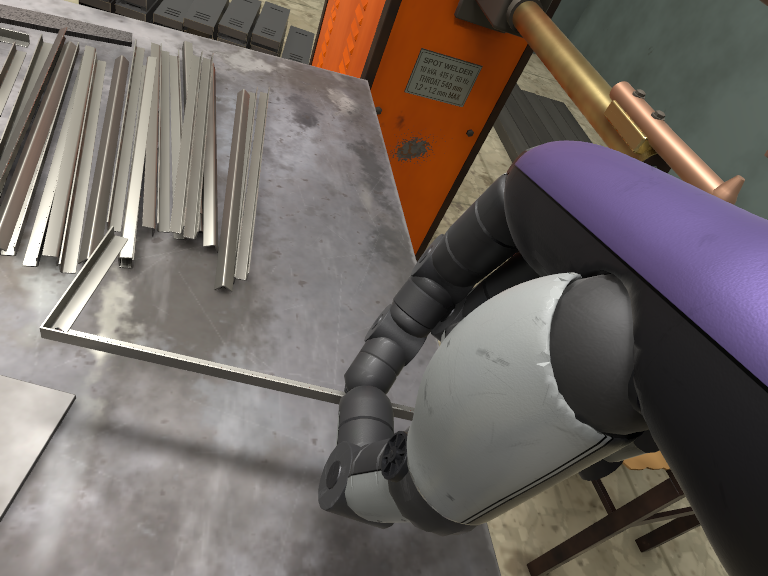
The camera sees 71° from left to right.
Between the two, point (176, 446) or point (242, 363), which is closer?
point (176, 446)

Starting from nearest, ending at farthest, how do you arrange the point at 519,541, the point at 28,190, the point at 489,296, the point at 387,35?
the point at 489,296 → the point at 28,190 → the point at 387,35 → the point at 519,541

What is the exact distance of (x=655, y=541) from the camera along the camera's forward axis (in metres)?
1.178

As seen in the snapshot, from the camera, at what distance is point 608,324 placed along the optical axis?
11.9cm

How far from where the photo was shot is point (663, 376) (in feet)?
0.337

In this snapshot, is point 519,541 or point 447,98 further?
point 519,541

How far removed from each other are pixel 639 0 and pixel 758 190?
53.59 inches

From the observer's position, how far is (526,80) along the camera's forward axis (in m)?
3.064

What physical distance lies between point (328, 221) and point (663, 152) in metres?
0.294

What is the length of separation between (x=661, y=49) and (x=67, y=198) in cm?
303.4

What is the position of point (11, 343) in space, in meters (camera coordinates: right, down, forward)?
(-0.213, 0.032, 0.307)

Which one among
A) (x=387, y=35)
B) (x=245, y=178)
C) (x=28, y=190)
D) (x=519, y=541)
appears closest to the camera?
(x=28, y=190)

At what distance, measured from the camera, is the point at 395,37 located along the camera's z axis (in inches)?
32.73

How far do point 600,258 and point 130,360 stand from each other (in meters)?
0.287

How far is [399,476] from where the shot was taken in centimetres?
17.4

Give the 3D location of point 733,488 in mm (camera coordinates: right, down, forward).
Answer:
(56, 32, 86)

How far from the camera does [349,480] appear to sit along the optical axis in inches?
8.49

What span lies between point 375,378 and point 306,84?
46.9 cm

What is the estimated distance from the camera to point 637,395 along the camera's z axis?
0.373 ft

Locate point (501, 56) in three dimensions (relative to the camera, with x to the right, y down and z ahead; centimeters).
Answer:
(19.3, -38.0, 88.1)

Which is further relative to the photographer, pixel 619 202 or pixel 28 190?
pixel 28 190

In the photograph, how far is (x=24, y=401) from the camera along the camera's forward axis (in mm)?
284
